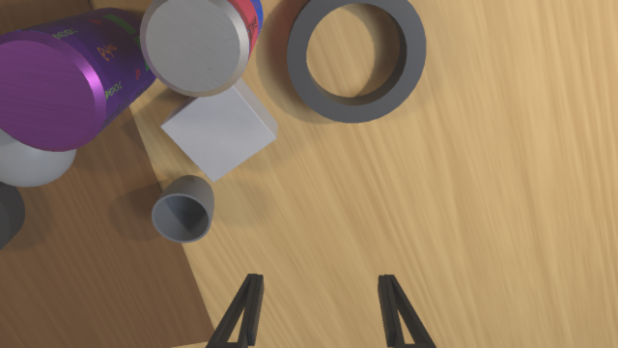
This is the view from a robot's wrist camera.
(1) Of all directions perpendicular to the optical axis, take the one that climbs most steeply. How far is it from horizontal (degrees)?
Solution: 27 degrees
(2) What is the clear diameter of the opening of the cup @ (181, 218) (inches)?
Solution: 1.8 inches
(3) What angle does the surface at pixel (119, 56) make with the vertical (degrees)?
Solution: 0 degrees
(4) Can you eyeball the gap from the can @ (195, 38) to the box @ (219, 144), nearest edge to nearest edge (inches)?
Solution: 0.5 inches
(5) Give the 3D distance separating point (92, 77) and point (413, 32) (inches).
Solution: 8.6 inches
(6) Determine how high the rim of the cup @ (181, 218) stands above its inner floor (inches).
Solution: 1.6 inches
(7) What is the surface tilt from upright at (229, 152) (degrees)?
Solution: 90 degrees
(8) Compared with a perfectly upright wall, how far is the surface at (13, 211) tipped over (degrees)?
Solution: 0 degrees
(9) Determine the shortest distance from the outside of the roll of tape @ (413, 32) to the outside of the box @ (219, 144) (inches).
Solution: 1.3 inches
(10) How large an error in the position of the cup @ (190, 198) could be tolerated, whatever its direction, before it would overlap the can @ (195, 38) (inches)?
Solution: 4.4 inches
